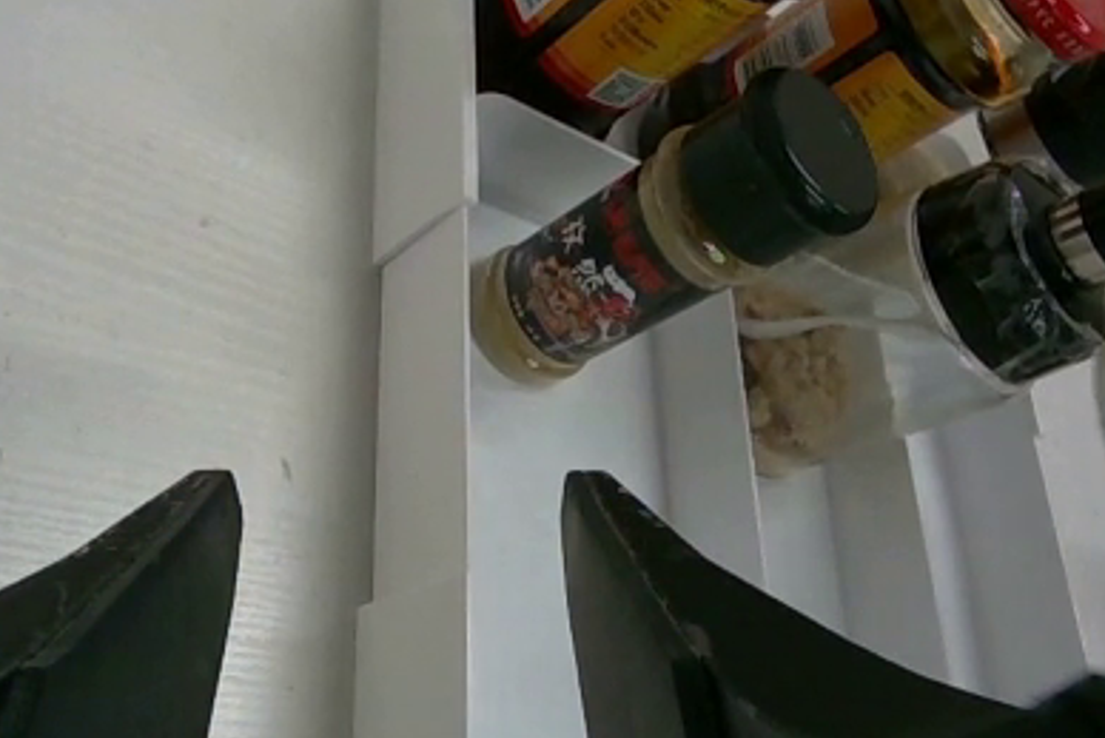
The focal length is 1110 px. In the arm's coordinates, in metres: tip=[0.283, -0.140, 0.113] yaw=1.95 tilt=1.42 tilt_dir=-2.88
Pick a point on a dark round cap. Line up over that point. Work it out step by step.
Dark round cap: pixel (778, 172)
Going straight down, the gripper lands at: (107, 652)
Error right in the picture ≈ 0.086 m
Error up in the picture ≈ 0.089 m
Picture right, in the arm's axes = (cos(yaw), sin(yaw)) = (cos(1.95), sin(1.95)) = (-0.370, 0.929)
Picture up, in the arm's axes = (-sin(yaw), cos(yaw)) = (-0.929, -0.370)
Move = error right × picture right + error up × picture up = 0.086 × (-0.370, 0.929) + 0.089 × (-0.929, -0.370) = (-0.115, 0.047) m
Goal = tip + move = (0.283, -0.140) + (-0.115, 0.047) = (0.168, -0.093) m
Length of the move = √((-0.115)² + 0.047²) = 0.124 m
Lined up before moving (within 0.02 m)? 0.124 ≥ 0.02, so no
